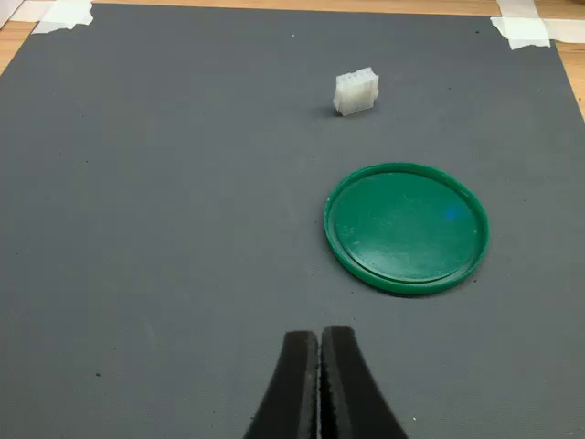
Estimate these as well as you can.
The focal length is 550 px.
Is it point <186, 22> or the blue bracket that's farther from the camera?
Blue bracket not visible.
Give the pixel coordinates of the small white terminal.
<356, 92>
please estimate depth for point <70, 35>
42.7 centimetres.
Which one is closer to the lens, the green lid or point <366, 106>, in this image?
The green lid.
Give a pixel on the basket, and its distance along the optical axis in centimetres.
Not in the image.
What's the depth of point <361, 267> in this frame?
27.5 centimetres.
